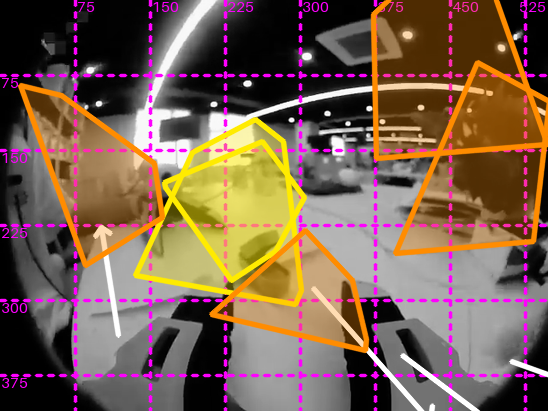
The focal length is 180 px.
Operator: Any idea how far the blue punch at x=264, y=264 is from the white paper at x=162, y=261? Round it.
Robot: 14 cm
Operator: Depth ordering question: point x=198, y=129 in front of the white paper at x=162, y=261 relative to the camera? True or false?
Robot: false
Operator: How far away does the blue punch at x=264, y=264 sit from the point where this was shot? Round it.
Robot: 18 cm
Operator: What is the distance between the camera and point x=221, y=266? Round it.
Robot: 20 cm
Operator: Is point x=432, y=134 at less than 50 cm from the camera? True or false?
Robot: true
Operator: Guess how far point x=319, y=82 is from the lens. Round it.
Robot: 340 cm
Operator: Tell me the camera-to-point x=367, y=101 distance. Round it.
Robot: 417 cm
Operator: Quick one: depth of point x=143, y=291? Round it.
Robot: 12 cm
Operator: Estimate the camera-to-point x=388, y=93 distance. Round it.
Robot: 349 cm
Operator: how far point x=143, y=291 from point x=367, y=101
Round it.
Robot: 553 cm
